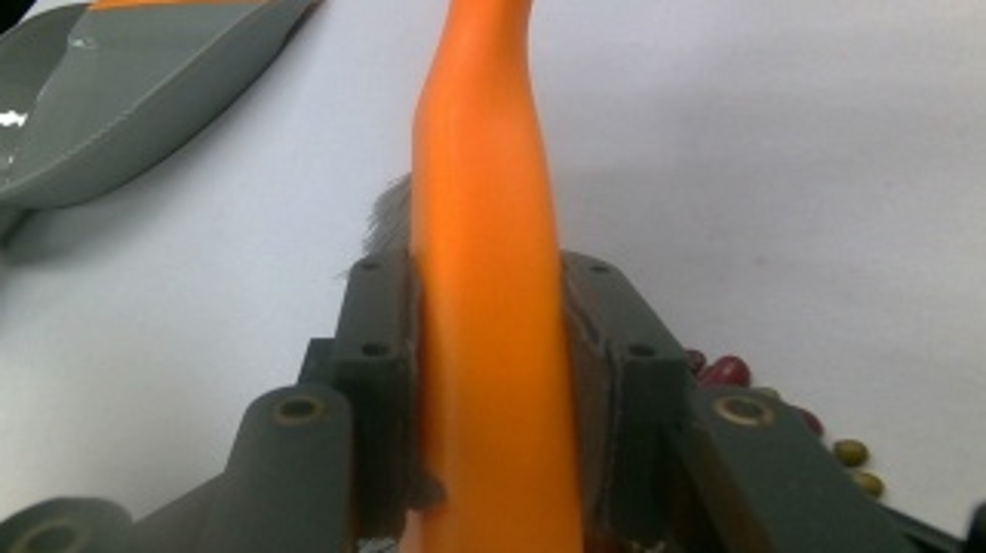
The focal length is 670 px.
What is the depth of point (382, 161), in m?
0.203
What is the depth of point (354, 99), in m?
0.225
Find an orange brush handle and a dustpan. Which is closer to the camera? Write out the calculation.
Orange brush handle: pixel (489, 281), depth ≈ 8.9 cm
Dustpan: pixel (105, 84), depth ≈ 31.3 cm
Compare the depths: 8.9 < 31.3
Closer: orange brush handle
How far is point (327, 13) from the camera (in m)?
0.264
